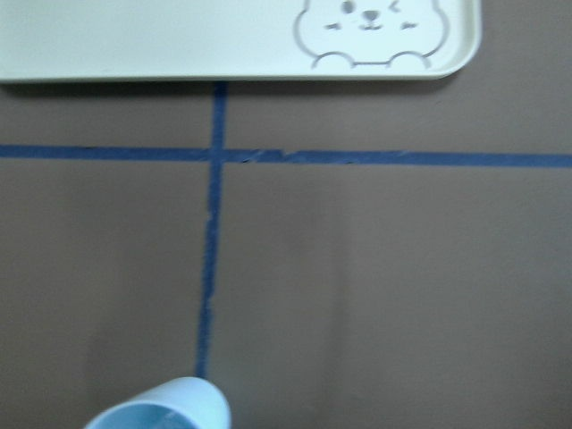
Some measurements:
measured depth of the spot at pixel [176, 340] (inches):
11.4
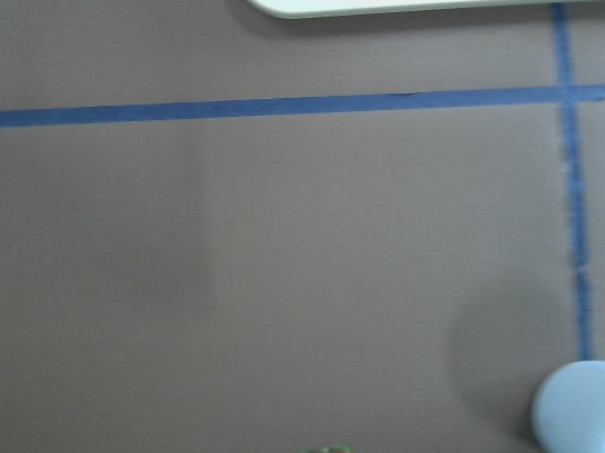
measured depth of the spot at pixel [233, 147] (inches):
11.7
